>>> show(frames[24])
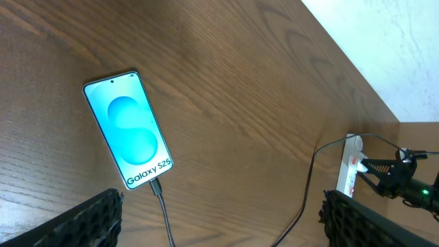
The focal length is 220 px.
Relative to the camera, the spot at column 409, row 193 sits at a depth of 520 millimetres.
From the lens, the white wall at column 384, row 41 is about 565 millimetres away.
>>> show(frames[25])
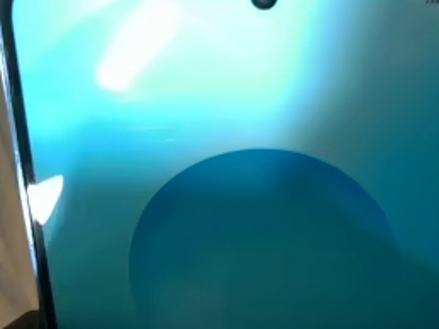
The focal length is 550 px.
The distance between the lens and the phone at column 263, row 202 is 79 millimetres.
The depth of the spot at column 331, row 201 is 78 millimetres.
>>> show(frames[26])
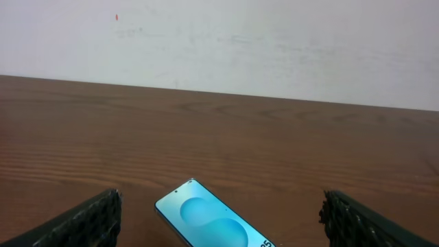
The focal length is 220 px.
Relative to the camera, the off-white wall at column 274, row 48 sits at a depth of 577 millimetres.
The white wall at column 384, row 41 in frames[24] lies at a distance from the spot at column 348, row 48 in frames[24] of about 87 millimetres.
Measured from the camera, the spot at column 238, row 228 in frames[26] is 261 millimetres away.
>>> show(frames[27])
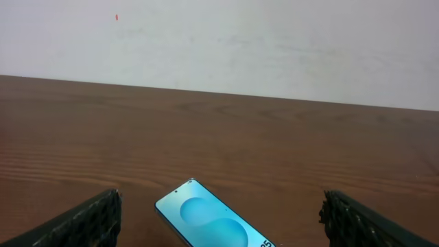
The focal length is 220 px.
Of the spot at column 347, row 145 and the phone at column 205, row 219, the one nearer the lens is the phone at column 205, row 219.
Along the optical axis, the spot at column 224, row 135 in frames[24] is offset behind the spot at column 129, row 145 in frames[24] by 103 millimetres.
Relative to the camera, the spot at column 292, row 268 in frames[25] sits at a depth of 82 millimetres.
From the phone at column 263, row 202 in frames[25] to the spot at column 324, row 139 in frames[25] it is 13 millimetres.
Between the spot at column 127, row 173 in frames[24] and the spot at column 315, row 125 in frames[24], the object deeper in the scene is the spot at column 315, row 125 in frames[24].
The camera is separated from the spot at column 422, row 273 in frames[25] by 80 millimetres.
